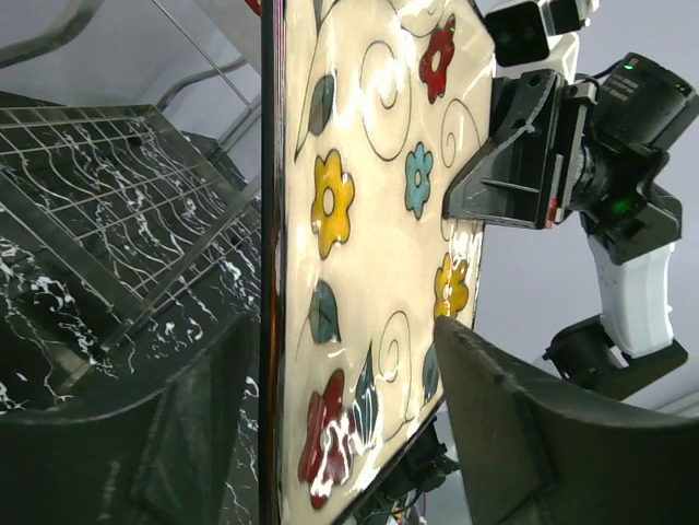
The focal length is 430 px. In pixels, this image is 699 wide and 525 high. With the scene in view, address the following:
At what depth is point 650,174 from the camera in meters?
0.33

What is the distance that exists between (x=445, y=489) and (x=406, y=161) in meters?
0.83

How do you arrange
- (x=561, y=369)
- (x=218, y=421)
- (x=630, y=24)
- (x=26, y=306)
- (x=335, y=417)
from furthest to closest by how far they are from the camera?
(x=630, y=24) → (x=561, y=369) → (x=26, y=306) → (x=335, y=417) → (x=218, y=421)

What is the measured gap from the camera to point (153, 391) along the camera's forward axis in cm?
7.7

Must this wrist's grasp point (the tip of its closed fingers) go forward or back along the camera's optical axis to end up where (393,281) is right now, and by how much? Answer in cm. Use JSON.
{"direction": "forward", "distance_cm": 3.6}

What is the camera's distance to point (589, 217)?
0.39 metres

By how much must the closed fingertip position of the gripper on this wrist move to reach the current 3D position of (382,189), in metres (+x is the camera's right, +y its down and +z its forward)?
(0.014, -0.049, 0.017)

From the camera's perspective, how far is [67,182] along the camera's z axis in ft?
1.92

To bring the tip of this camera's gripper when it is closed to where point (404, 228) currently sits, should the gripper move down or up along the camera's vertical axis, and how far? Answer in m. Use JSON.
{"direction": "up", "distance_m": 0.037}

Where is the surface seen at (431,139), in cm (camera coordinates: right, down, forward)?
(3.9, -6.2, 20.6)

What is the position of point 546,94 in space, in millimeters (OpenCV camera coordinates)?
(122, -107, 263)

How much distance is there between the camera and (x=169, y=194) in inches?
29.57

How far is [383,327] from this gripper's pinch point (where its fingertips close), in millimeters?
35

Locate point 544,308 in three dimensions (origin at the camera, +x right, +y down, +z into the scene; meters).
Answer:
(0.399, 0.088, 0.876)

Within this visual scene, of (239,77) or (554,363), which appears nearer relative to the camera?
(554,363)

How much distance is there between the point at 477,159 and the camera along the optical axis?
25.2cm

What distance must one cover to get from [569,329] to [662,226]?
0.806 feet

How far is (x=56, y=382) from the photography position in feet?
1.36

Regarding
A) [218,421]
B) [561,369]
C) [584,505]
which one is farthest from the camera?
[561,369]

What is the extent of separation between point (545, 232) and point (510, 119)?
0.66 m

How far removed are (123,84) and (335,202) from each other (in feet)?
2.50

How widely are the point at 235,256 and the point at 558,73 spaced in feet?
2.07

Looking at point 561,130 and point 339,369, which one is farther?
point 561,130

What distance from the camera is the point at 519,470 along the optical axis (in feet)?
0.23

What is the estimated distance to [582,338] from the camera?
0.55 m

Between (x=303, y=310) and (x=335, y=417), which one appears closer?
(x=303, y=310)

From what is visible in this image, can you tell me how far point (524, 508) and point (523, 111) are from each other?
24.9cm
